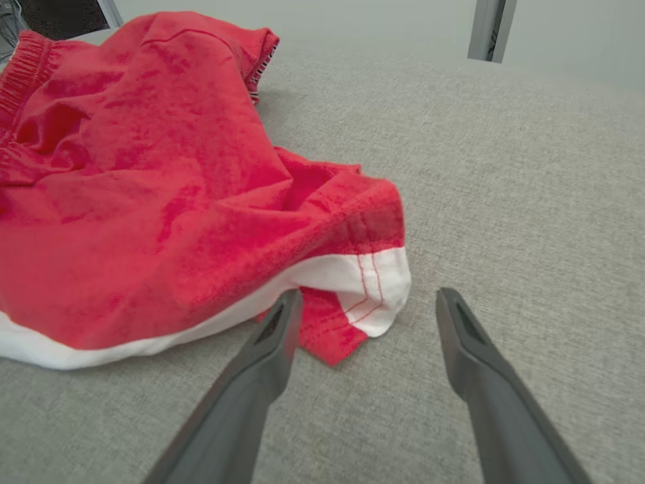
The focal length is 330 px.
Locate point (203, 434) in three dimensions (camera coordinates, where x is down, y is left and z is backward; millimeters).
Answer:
(34, 21, -58)

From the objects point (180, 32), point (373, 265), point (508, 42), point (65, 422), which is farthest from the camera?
point (508, 42)

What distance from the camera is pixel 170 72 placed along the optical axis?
184 mm

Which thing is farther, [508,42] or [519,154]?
[508,42]

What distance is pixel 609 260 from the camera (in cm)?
12.9

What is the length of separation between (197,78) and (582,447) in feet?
0.723

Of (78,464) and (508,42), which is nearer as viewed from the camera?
(78,464)

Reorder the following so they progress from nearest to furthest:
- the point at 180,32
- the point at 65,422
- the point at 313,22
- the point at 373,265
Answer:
the point at 373,265
the point at 65,422
the point at 180,32
the point at 313,22

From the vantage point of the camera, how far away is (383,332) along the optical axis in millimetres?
121

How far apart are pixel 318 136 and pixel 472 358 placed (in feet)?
0.587

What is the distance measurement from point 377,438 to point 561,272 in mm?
101

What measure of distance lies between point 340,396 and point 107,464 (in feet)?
0.264

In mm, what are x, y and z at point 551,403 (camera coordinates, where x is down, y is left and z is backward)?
(53, -75, -97)

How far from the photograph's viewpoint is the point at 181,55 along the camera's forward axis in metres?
0.182

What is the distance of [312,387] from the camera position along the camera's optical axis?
4.53 inches

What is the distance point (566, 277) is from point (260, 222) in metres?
0.123

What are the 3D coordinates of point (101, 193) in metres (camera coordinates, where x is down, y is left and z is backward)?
(-0.023, 0.109, -0.178)

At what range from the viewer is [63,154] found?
8.37 inches

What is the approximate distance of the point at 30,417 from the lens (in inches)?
4.97

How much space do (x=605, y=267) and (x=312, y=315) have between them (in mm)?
125

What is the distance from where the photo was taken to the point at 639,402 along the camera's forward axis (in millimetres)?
92

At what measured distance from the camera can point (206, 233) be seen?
11.1 centimetres

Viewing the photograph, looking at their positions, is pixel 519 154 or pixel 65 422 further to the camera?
pixel 519 154
